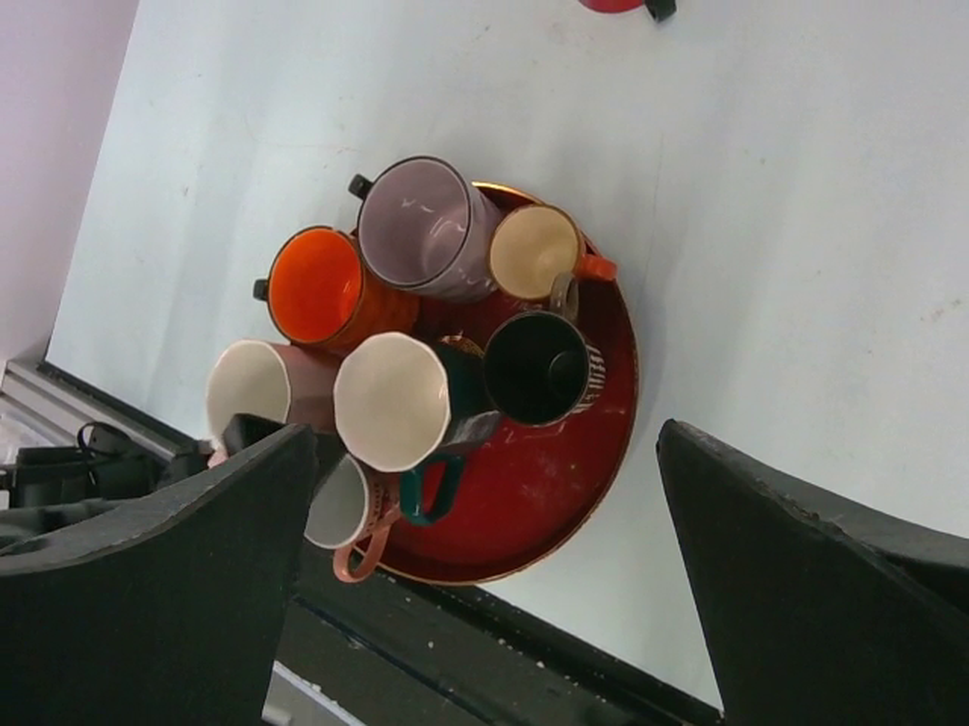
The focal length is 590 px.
Held up as a printed transparency and seen from its printed side, which side of the orange mug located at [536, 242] would the black handle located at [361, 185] be on, right or left?
[A] right
[B] left
=> [B] left
Sweeping your eyes right to left across the picture, which one do you see second, the black handle or the orange mug?
[A] the orange mug
[B] the black handle
=> [B] the black handle
